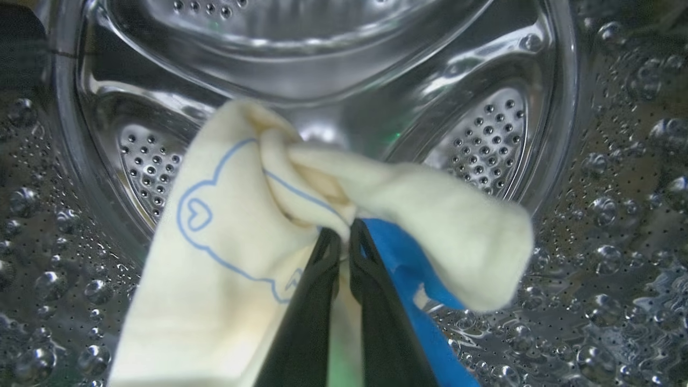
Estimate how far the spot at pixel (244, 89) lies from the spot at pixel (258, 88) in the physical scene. The vector from the spot at pixel (258, 88) to the spot at pixel (244, 89) has a length of 1.3 centimetres.
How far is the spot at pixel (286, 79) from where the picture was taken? The distance from the camera to the spot at pixel (286, 79) comes out to 23.3 centimetres.
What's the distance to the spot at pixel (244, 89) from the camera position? In camera coordinates, the spot at pixel (244, 89) has a depth of 23.2 centimetres.
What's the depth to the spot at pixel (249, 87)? The distance from the camera to the spot at pixel (249, 87) is 23.2 centimetres.
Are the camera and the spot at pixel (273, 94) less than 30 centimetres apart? Yep
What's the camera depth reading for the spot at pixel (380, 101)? The z-distance from the camera to the spot at pixel (380, 101) is 24.3 centimetres.
